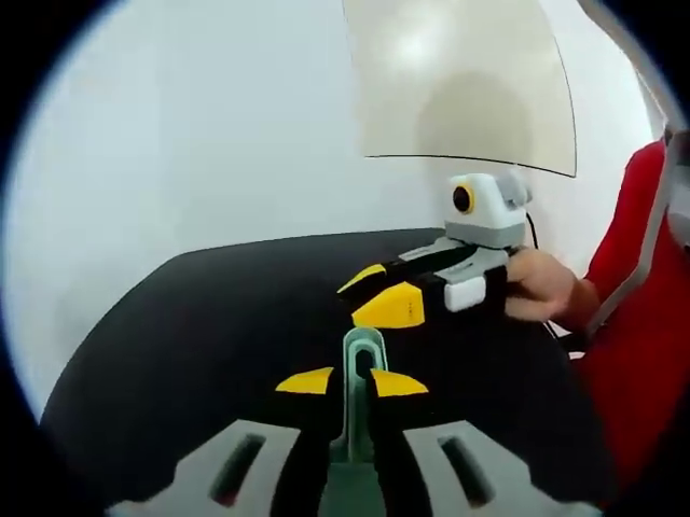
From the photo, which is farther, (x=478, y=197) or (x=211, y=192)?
(x=211, y=192)

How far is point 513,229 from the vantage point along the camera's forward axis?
157 millimetres

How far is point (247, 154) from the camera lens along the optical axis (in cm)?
38.9

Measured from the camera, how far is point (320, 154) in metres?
0.392

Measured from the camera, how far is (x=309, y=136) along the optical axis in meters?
0.374

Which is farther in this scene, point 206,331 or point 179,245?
point 179,245

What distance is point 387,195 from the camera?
42.9cm

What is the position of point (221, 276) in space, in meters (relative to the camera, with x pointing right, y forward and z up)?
(-0.217, 0.340, -0.019)

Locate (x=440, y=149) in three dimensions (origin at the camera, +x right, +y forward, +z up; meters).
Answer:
(0.174, 0.377, 0.225)

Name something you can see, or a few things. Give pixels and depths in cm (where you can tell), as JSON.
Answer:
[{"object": "pale glossy panel", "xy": [464, 75]}, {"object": "red sleeve", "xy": [629, 232]}, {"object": "black bench", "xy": [194, 355], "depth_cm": 18.4}]

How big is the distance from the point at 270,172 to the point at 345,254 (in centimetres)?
23.1

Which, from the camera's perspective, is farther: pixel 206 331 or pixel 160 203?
pixel 160 203

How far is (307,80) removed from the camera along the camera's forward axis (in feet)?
1.031

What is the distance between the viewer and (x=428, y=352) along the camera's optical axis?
0.176 m

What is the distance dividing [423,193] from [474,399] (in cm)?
38.4

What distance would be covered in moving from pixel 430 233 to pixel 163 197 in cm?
65.4

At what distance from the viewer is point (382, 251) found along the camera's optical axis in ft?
1.189

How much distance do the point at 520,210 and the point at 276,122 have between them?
0.419 m
